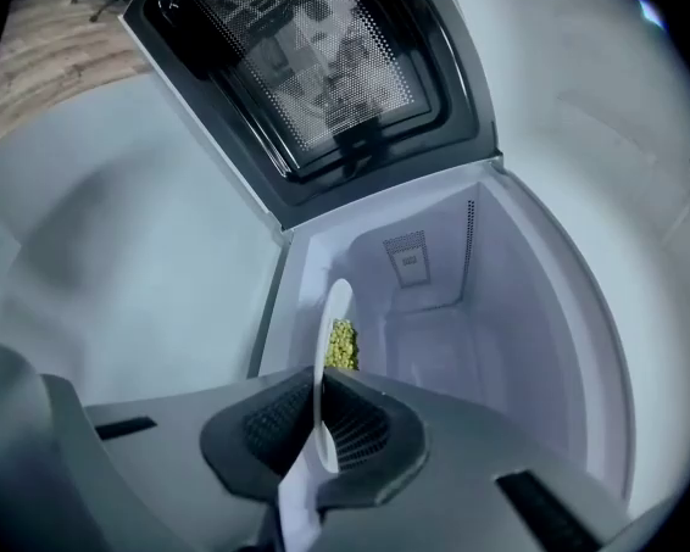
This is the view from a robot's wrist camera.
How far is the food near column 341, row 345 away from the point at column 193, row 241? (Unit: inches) 5.9 inches.
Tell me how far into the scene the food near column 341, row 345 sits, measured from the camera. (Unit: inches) 5.9 inches.
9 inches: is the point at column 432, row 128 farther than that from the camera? No.
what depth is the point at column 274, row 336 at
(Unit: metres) 0.147 metres.
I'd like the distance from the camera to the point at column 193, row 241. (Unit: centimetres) 11.7 centimetres.
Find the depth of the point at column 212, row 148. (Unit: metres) 0.138 metres.
